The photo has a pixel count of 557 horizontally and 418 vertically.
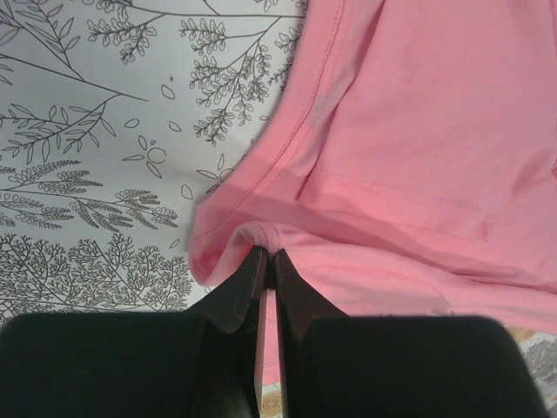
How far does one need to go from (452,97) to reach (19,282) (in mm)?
249

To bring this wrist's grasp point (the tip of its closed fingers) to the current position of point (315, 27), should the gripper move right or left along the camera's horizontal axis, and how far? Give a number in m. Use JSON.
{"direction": "right", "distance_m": 0.020}

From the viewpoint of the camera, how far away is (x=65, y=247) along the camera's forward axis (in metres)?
0.167

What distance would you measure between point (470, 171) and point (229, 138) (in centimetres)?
16.1

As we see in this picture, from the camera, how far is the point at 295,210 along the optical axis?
19.6cm

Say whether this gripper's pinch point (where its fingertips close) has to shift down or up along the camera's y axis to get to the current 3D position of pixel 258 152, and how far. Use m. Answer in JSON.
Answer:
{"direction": "up", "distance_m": 0.048}

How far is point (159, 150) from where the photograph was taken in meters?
0.157

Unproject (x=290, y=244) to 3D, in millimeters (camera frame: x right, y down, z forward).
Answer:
(9, 16, 167)

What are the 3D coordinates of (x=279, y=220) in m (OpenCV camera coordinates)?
(0.005, 0.005, 0.196)

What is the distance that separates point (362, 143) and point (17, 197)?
0.551ft

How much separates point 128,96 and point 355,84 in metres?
0.105

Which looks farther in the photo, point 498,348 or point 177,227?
point 177,227

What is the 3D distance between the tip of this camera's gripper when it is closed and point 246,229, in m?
0.020

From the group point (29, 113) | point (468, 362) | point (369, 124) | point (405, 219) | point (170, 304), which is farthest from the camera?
point (405, 219)

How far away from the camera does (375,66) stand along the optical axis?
6.49 inches

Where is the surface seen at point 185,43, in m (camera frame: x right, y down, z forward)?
(-0.035, -0.069, 0.138)

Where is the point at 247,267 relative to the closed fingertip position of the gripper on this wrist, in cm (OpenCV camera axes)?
(-0.7, 0.1, -3.5)

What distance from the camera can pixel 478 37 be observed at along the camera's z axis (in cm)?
17.7

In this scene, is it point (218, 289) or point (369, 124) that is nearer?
point (218, 289)

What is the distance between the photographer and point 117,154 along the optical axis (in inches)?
5.99

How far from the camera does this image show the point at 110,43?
130 millimetres

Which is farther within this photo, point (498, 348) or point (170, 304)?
point (170, 304)

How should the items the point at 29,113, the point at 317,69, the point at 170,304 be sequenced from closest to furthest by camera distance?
the point at 29,113 < the point at 317,69 < the point at 170,304

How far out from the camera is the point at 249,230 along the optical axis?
0.161 m

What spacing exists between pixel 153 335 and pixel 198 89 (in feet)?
0.443

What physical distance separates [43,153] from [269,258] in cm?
10.5

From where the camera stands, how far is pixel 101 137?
0.480ft
